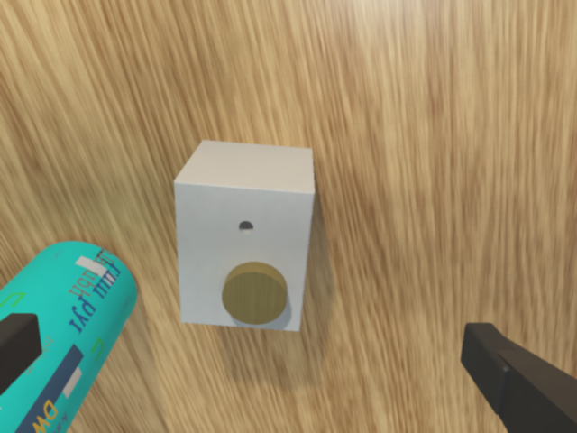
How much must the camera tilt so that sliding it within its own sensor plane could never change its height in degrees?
~27°
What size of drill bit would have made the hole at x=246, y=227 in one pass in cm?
~0.5 centimetres
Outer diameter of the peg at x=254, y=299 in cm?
~2.4 centimetres
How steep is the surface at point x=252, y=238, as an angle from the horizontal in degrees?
~1°
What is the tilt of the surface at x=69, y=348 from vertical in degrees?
~0°
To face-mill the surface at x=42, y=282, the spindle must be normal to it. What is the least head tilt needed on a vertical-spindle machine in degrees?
~90°
